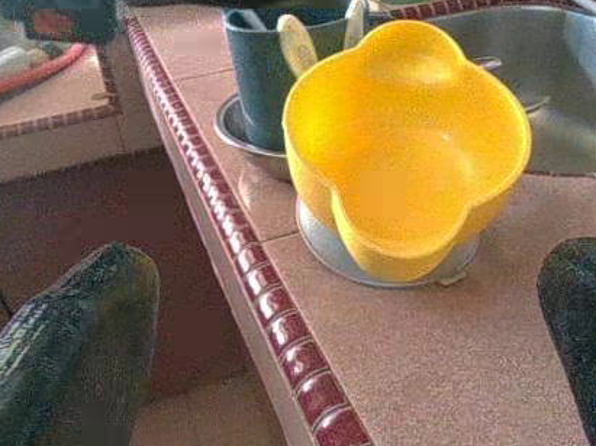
Question: in the picture how much farther away the spot at pixel <524, 362> is than the spot at pixel <126, 381>
(in inches) Answer in a sentence.
Answer: Depth difference is 5.3 inches.

Question: in the picture how much farther away the spot at pixel <541, 62> is than the spot at pixel <363, 336>
(in inches) Answer in a sentence.
Answer: Depth difference is 18.2 inches.

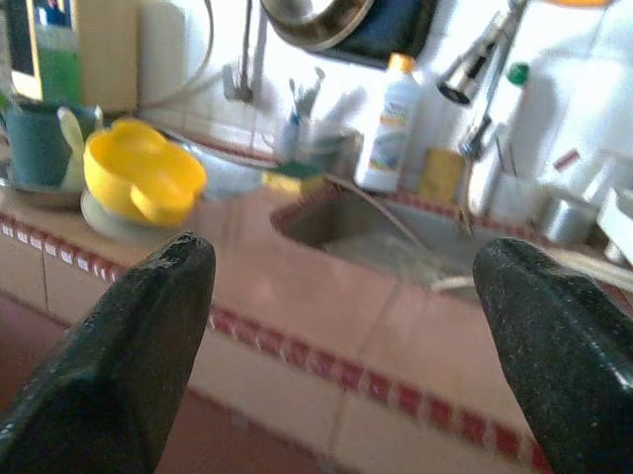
Question: in the picture how much farther away the spot at pixel <317, 29> is than the spot at pixel <422, 329>
(in inches) Answer in a sentence.
Answer: Depth difference is 15.0 inches.

Question: in the picture how much farther away the spot at pixel <433, 170> is than the spot at pixel <356, 411>
(in inches) Answer in a sentence.
Answer: Depth difference is 18.1 inches.

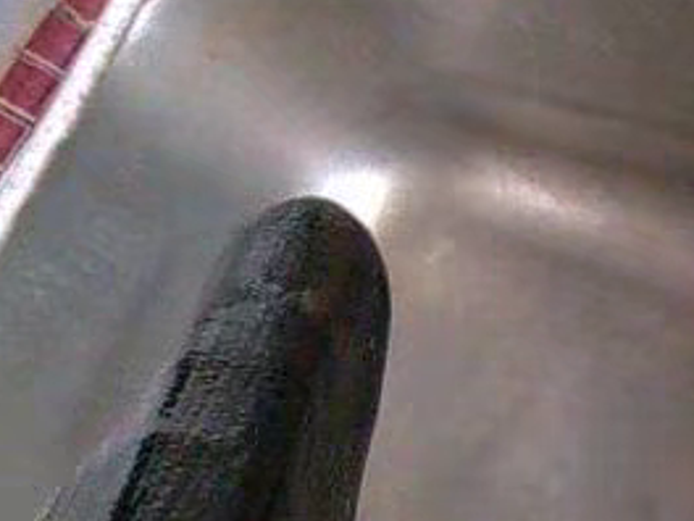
Question: in the picture how much farther away the spot at pixel <266, 101> is than the spot at pixel <466, 38>
(in inches) Answer in a sentence.
Answer: Depth difference is 2.9 inches.

Question: in the picture how much farther away the spot at pixel <251, 90> is than the spot at pixel <561, 3>
(in inches) Answer in a sentence.
Answer: Depth difference is 4.8 inches.

